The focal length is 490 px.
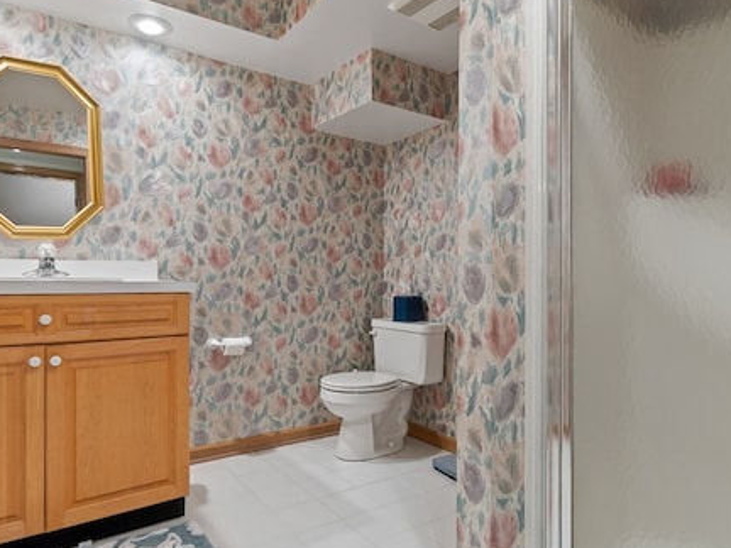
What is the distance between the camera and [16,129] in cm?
213

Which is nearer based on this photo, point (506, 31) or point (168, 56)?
point (506, 31)

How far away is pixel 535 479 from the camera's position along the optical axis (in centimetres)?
137

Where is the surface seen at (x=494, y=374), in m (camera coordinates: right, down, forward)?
(0.36, 0.28, 1.35)

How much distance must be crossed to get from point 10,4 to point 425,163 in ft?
7.00

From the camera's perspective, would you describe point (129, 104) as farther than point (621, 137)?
Yes

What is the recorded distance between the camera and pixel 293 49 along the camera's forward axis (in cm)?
255

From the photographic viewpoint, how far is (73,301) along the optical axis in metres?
1.70

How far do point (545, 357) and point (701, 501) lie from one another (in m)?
0.47

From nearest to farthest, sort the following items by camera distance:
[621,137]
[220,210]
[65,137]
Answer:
[621,137]
[65,137]
[220,210]

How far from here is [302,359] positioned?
2.94 meters

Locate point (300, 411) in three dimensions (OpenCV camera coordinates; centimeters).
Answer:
(-39, 83, 292)

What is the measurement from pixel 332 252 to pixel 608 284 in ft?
6.44

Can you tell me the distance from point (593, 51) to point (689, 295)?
681 mm

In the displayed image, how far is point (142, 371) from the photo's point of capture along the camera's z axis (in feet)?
6.00

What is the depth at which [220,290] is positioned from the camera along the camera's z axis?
265 centimetres

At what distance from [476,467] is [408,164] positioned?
2.13m

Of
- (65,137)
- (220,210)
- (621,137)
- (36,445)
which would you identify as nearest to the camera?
(621,137)

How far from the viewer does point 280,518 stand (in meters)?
1.96

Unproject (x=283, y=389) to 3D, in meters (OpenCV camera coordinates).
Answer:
(-0.49, 0.69, 2.86)

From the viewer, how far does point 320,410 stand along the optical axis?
3.00m

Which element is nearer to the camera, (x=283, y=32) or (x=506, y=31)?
(x=506, y=31)

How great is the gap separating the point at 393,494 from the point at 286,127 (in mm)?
2066
